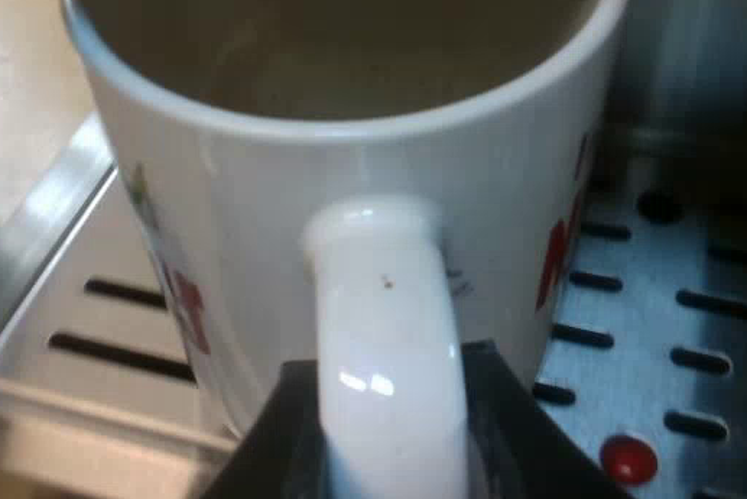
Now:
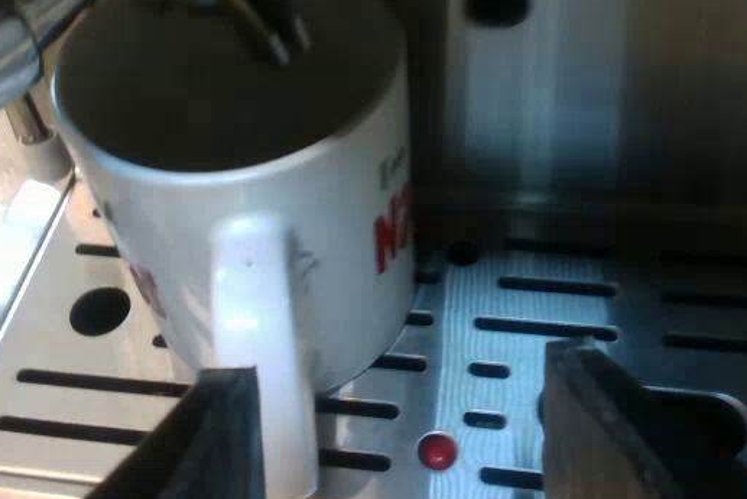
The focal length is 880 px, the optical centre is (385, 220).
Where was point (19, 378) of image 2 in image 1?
[86, 291]
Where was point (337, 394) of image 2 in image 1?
hidden
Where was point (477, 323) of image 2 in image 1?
[681, 298]
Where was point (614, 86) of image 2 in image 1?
out of view
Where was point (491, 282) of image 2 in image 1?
[702, 250]
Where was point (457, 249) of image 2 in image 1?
[649, 201]
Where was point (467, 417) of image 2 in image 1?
[670, 419]
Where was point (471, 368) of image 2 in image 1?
[675, 355]
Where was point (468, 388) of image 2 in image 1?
[671, 381]
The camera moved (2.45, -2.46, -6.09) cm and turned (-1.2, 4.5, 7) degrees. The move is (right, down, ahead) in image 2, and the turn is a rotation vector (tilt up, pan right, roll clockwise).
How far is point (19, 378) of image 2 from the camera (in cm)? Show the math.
Same point in image 1: (86, 291)
Lens distortion: small
Corrected for the turn = (86, 291) rotated by (1.2, -4.5, -7) degrees = (18, 316)
Shift in y = 316 - 378 = -62 px
Pixels from centre = 316 - 220 = 96 px
Depth = (focal length * move down - pixels from centre * move ahead) / shift = (880 * (-2.46) - 96 * (-6.09)) / (-62) = (-2164.8 - (-584.64)) / (-62) = -1580.16 / (-62) = 25.5 cm
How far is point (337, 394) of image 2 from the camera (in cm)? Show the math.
Same point in image 1: hidden, so can't triangulate
Estimated depth: about 25.0 cm
